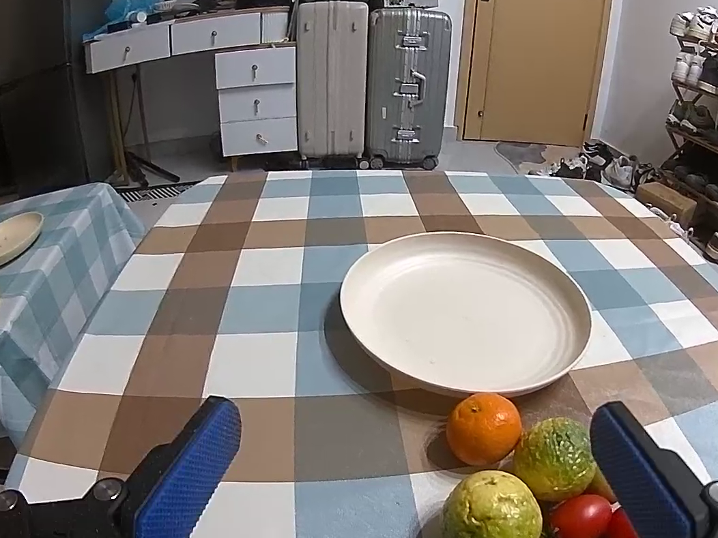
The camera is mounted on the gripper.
the cream plate near column 457, row 311 real width = 21.8cm
distant one of the cream plate near column 457, row 311, the red tomato near column 579, row 521 = the cream plate
